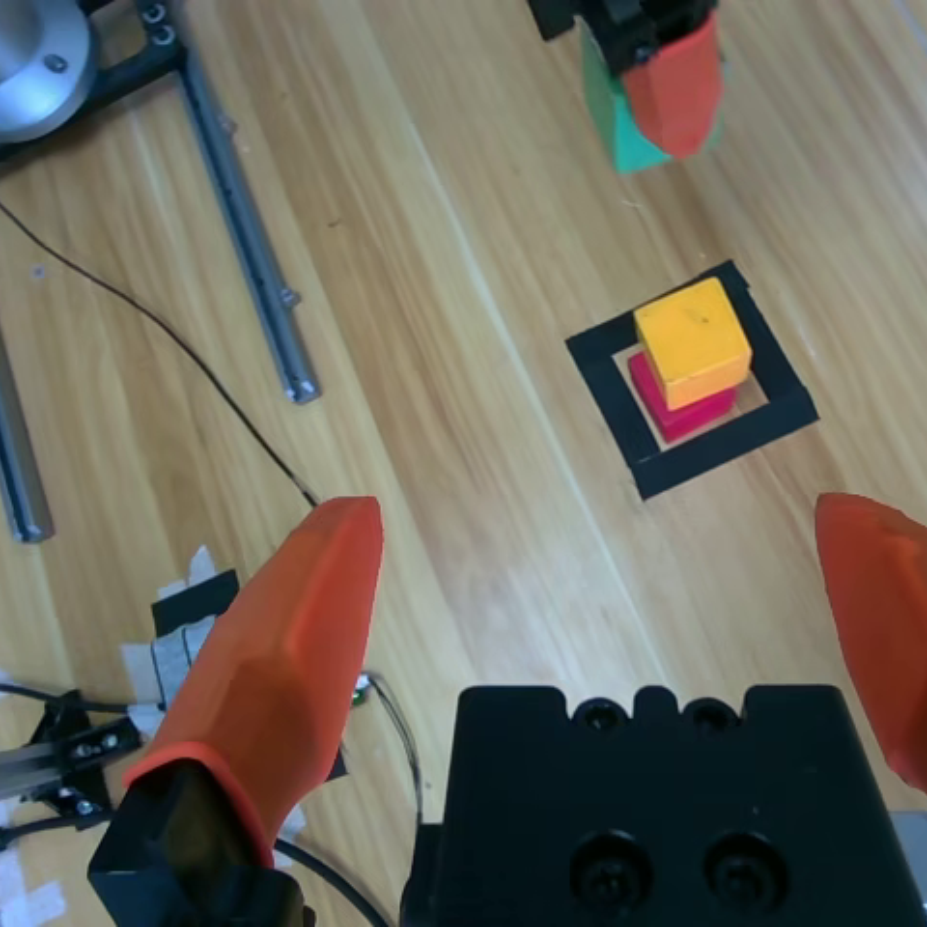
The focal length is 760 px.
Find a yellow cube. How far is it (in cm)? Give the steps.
Location: (696, 346)
Endpoints: (674, 294), (715, 392)
Span in pixels = sqrt((715 - 674)**2 + (392 - 294)**2) = 106 px
Physical span ~ 4.8 cm
Distance from the camera = focal length * physical span / span in pixels = 760 * 4.8 / 106 = 34.4 cm
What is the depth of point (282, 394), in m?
0.449
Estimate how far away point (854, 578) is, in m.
0.130
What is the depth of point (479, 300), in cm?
44.0
